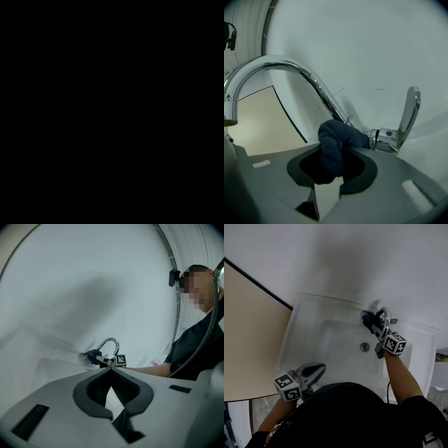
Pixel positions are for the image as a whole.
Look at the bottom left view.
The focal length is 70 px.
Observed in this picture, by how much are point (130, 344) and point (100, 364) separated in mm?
471

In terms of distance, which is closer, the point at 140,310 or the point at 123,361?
the point at 123,361

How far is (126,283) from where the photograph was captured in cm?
41.5

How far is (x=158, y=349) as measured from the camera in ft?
5.298

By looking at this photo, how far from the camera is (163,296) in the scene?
757mm

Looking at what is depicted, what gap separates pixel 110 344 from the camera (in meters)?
0.595

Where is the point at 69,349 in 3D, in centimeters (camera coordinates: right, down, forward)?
(-29.2, 9.7, 40.7)

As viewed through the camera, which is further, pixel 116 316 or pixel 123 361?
pixel 116 316

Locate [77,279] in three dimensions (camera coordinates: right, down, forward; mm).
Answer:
(-185, -305, 267)

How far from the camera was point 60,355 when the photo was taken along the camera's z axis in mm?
326

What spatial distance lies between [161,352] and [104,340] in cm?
108.1

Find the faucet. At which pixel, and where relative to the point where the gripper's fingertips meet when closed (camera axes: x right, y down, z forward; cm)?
[117, 346], offset (2.6, 1.7, 30.6)

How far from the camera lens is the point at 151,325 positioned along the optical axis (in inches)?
33.66

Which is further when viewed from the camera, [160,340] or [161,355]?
[160,340]

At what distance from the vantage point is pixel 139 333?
77.2cm

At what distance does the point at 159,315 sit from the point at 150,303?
1.381 ft

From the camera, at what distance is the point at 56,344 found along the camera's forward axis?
34.1 cm

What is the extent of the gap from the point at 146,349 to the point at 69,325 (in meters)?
1.196
